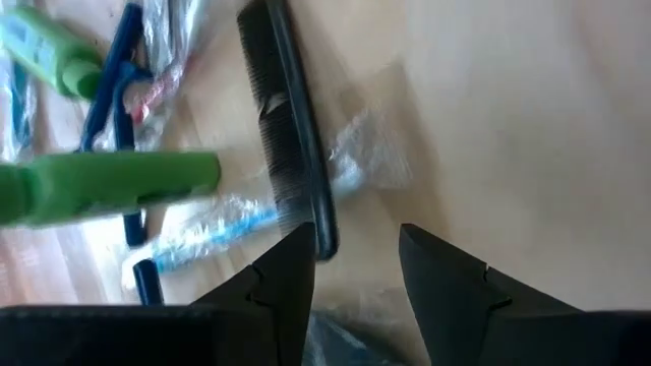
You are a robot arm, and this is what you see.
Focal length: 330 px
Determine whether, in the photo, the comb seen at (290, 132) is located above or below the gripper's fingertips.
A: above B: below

A

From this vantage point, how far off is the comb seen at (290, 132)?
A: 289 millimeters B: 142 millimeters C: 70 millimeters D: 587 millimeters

B

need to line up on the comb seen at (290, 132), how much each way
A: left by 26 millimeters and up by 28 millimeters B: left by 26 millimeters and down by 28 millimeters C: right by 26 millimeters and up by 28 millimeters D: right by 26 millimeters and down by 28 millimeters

A

